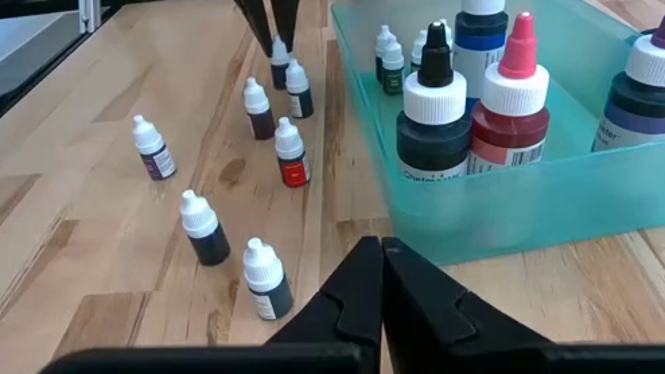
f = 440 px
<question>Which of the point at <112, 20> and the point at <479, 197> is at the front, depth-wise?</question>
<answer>It looks like the point at <479, 197> is nearer.</answer>
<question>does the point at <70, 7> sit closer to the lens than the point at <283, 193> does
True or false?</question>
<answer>false</answer>
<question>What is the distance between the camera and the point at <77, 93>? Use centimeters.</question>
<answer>Depth: 44.6cm.</answer>
